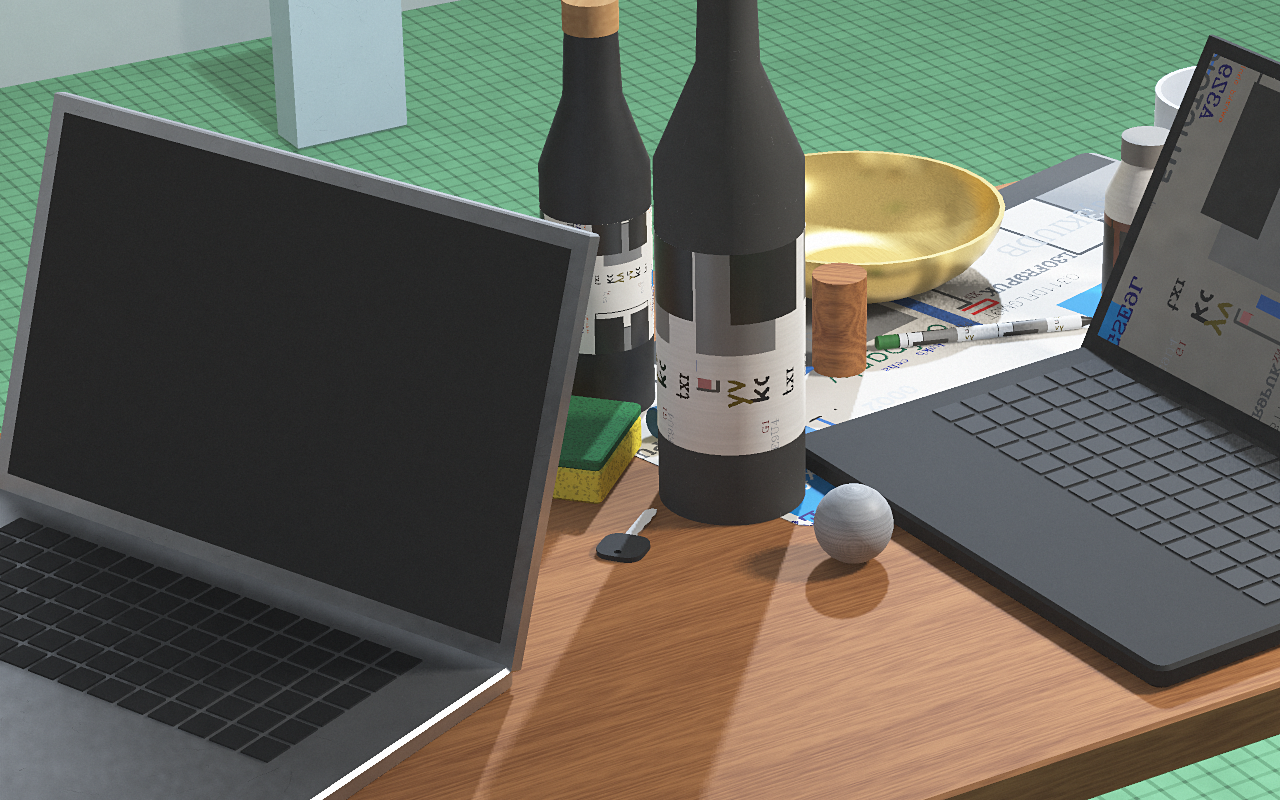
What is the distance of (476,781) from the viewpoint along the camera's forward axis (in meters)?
1.68

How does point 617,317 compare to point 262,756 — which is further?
point 617,317

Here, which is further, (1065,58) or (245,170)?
(1065,58)

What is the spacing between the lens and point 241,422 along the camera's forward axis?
1831 millimetres

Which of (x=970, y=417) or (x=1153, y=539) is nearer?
(x=1153, y=539)

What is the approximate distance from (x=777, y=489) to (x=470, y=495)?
0.20m

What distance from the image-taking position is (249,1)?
463.9 centimetres

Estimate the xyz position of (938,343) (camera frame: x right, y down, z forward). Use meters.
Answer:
(0.168, -0.032, 2.087)

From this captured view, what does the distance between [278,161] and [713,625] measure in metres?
0.31

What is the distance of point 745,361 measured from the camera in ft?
6.09

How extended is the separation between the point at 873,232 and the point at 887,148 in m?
2.08

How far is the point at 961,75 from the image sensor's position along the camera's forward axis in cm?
449.8

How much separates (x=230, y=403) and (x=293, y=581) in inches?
3.73

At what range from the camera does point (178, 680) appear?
1738 millimetres

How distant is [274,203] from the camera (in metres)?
1.81

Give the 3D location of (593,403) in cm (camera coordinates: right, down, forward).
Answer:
(-2.5, 0.2, 196.9)

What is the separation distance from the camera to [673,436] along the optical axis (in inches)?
74.38
